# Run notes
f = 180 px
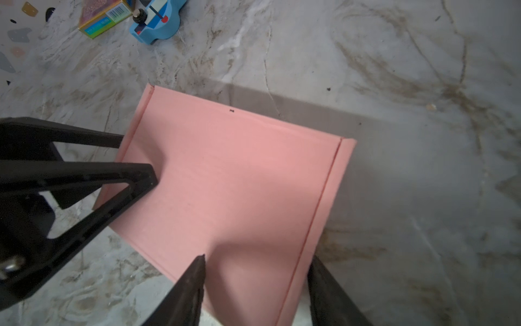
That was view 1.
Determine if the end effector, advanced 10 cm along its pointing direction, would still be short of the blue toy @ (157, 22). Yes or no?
yes
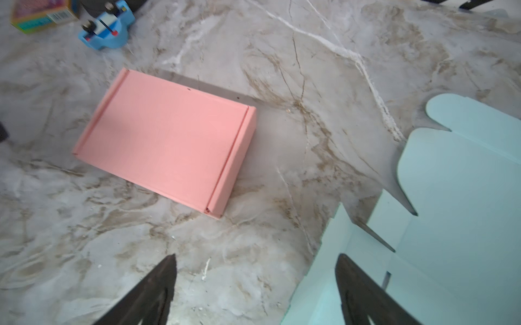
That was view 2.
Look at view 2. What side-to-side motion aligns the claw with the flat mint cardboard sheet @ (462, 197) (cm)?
right: 20.2 cm
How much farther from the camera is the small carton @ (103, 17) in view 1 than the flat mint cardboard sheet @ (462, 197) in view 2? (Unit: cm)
8.5 cm
